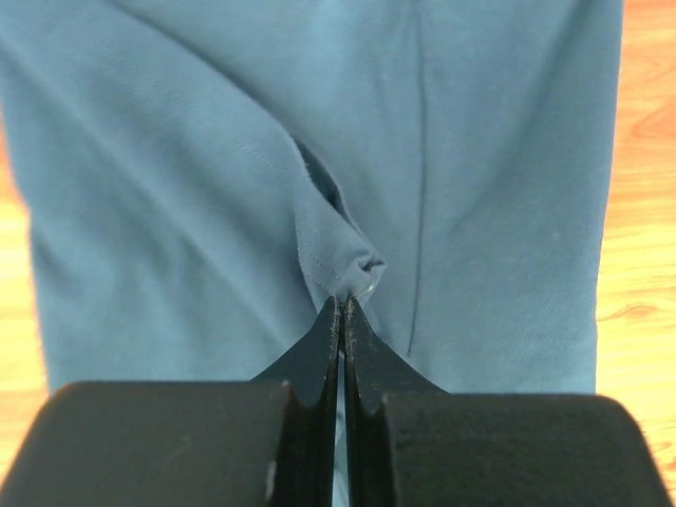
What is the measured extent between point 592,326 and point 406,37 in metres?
0.140

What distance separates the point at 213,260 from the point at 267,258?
20 millimetres

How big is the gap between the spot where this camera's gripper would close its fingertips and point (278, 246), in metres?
0.037

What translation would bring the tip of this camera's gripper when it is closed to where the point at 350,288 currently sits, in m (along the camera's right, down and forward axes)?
(0.003, -0.009, 0.002)

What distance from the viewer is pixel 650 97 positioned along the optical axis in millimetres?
175

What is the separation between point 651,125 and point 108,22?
0.220 meters

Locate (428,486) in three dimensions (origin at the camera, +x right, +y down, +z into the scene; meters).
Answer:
(0.006, 0.016, 0.029)

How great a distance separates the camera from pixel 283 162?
0.156 meters

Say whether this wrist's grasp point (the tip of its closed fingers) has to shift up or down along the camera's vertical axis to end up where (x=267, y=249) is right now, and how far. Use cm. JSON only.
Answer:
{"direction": "up", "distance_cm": 2.3}

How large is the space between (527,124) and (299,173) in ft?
0.302

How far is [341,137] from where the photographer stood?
0.159 meters

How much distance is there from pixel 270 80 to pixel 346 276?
79 mm

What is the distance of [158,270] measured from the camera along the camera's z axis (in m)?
0.158

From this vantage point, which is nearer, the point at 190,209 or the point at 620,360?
the point at 190,209

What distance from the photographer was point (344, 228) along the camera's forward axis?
15.9 cm

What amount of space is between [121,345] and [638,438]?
17.3 centimetres

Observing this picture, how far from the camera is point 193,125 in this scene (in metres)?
0.149

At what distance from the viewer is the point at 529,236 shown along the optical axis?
0.164m

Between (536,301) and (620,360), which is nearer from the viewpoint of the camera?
(536,301)

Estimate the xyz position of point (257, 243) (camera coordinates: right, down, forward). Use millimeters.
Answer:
(-34, -5, 159)

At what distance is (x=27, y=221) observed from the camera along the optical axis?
6.00 inches

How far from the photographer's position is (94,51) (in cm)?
14.2

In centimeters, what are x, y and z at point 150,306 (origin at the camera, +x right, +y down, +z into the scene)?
(-7.6, 2.0, 16.0)

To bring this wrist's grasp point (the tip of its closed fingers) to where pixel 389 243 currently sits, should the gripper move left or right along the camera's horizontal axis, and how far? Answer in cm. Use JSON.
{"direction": "right", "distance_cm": 1.9}

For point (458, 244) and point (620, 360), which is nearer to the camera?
point (458, 244)
